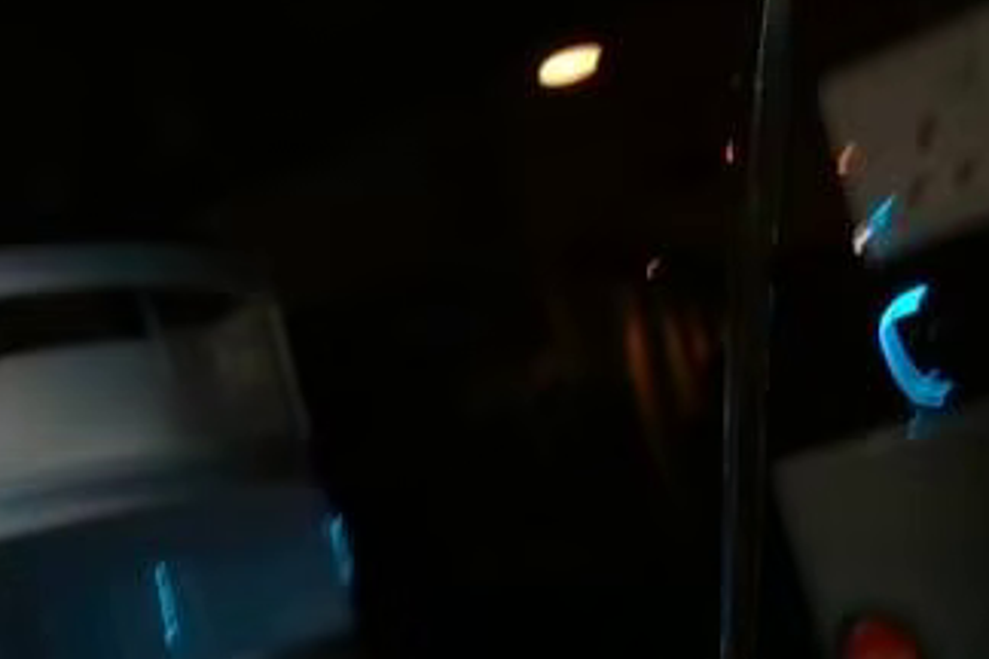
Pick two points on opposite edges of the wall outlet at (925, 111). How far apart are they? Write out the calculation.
Actual span ≈ 8.3 cm
Opposite edges: (905, 40), (962, 233)
Apparent span = √((962 - 905)² + (233 - 40)²) = 201 px
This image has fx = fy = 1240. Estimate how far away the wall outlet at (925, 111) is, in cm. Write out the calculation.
Depth = focal length · actual span / apparent span = 1240 · 8.3 / 201 = 51.2 cm
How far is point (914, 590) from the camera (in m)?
0.399
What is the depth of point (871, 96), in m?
0.514
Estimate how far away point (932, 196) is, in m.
0.506
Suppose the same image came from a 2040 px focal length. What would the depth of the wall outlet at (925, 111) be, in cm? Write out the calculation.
Depth = focal length · actual span / apparent span = 2040 · 8.3 / 201 = 84.2 cm
